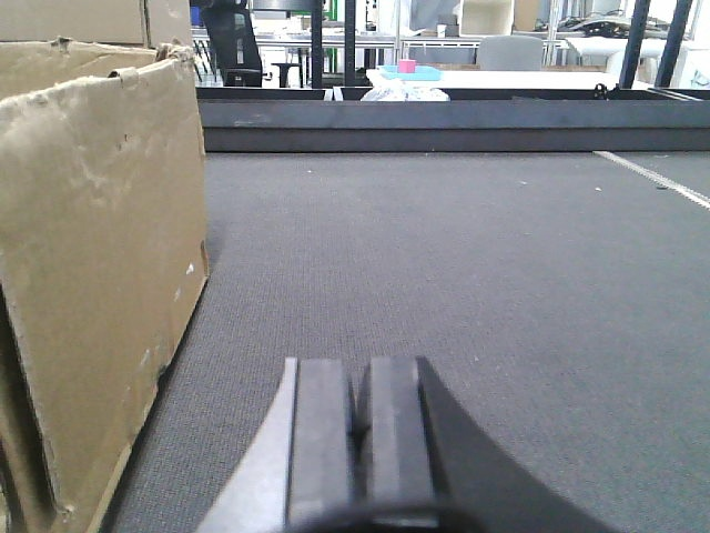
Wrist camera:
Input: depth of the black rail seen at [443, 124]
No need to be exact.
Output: 98 centimeters
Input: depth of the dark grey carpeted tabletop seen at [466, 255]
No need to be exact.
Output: 55 centimeters
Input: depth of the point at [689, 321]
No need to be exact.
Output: 44 centimeters
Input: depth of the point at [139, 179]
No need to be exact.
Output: 31 centimeters
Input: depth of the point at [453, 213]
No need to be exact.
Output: 67 centimeters
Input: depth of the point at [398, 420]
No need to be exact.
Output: 9 centimeters
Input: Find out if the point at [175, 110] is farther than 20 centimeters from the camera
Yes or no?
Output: yes
